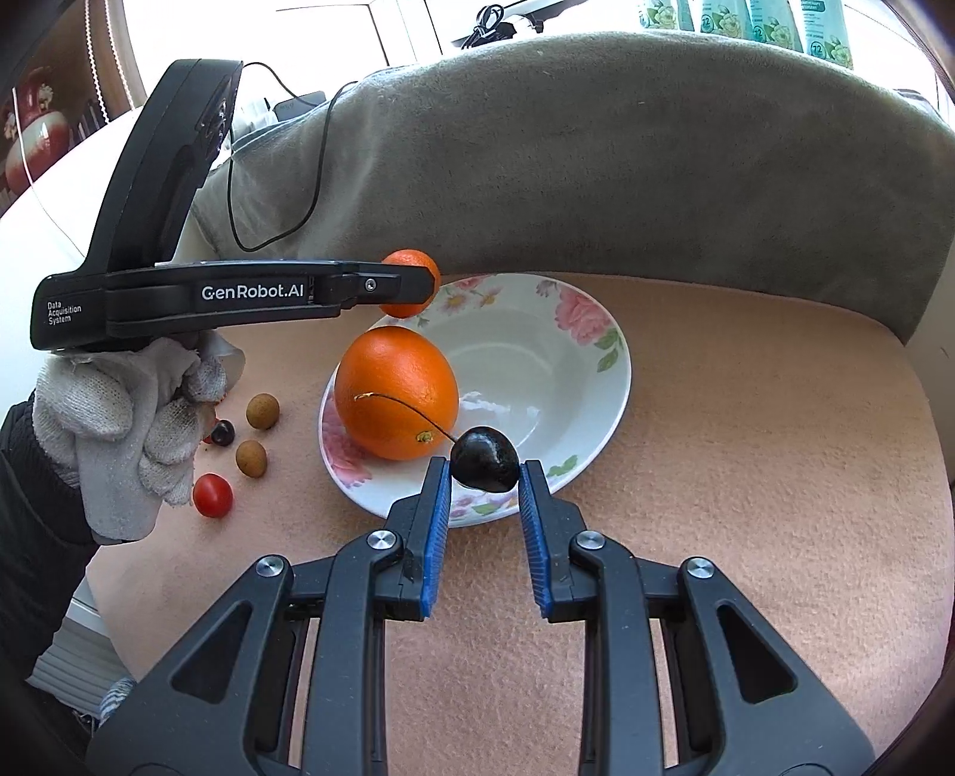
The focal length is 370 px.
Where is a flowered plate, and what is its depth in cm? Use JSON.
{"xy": [538, 357], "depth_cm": 22.2}
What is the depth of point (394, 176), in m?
0.229
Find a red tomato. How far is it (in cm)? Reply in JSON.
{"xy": [210, 491], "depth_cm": 19.5}
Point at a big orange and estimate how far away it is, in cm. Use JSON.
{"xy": [393, 362], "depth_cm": 17.1}
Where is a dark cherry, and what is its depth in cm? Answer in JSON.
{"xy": [485, 462], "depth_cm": 11.3}
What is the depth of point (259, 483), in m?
0.220
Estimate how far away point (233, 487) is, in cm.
22.2
